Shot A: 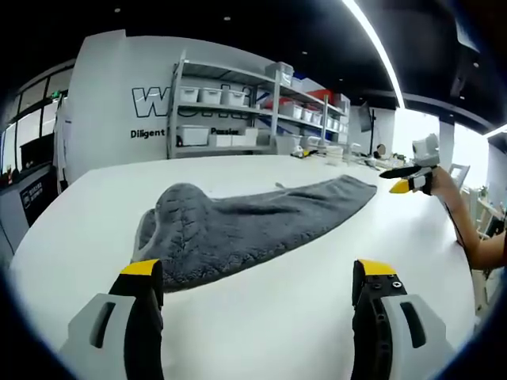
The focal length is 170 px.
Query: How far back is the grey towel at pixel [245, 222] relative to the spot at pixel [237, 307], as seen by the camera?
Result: My estimate is 12.8 cm.
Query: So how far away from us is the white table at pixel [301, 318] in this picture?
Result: Estimated at 11.5 cm.
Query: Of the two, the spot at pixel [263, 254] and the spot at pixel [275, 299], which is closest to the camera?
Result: Closer: the spot at pixel [275, 299]
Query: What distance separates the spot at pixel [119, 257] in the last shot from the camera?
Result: Roughly 14.8 cm.
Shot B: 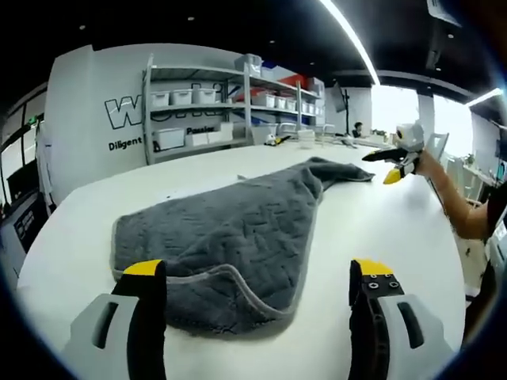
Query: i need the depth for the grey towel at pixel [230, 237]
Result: Around 20.6 cm.
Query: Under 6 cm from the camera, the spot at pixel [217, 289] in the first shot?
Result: no
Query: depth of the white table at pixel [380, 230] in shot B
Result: The white table at pixel [380, 230] in shot B sits about 21.8 cm away.
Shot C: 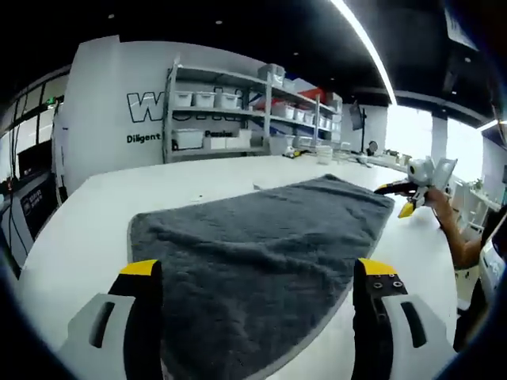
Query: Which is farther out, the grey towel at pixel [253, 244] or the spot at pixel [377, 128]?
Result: That would be the spot at pixel [377, 128].
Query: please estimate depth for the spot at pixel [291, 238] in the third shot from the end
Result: I'd say 22.1 cm.
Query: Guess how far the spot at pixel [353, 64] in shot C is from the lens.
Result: It's roughly 239.3 cm from the lens.
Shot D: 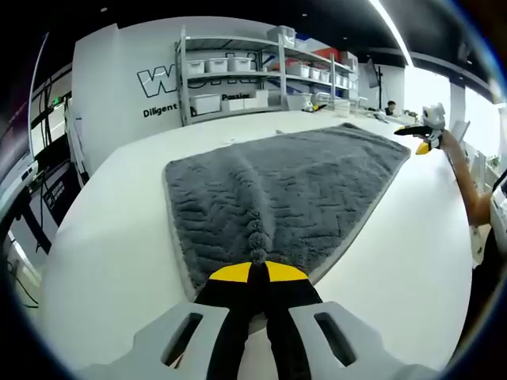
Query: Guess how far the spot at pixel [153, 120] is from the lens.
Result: Somewhere near 201.0 cm.
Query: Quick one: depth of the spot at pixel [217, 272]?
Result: Roughly 9.2 cm from the viewpoint.
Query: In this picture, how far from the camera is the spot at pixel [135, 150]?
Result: The camera is 53.8 cm from the spot at pixel [135, 150].
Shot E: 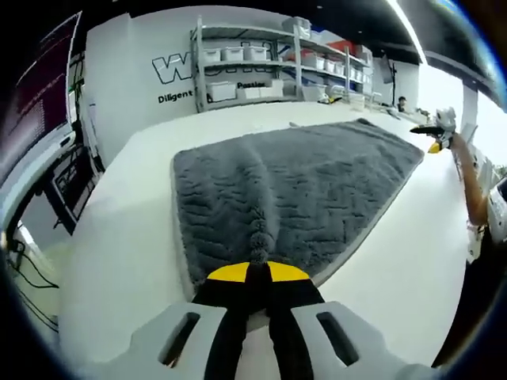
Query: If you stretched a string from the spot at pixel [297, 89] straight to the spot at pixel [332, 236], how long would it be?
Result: Around 273.6 cm, point to point.
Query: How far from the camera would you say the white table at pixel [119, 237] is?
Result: Maybe 14.5 cm.
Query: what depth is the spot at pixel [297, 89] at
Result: Roughly 226.8 cm from the viewpoint.
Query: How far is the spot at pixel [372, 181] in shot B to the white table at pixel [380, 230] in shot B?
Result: It's about 29.0 cm.
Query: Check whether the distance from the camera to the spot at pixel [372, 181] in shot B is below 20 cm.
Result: no
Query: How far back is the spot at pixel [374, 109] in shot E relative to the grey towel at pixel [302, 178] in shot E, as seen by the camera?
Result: Approximately 84.7 cm.
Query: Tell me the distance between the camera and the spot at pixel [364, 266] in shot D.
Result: Estimated at 11.0 cm.
